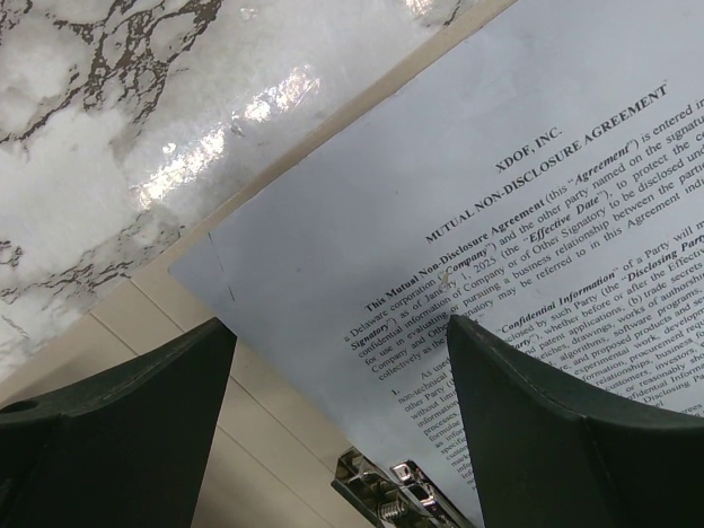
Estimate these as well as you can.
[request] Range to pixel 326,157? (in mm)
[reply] 130 millimeters
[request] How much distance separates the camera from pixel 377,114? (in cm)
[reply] 12.5 centimeters
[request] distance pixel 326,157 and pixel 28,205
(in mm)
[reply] 95 millimeters
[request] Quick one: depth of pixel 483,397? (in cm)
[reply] 11.0 centimeters
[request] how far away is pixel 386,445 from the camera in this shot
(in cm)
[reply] 17.4 centimeters
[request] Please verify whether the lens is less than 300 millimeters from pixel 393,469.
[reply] yes
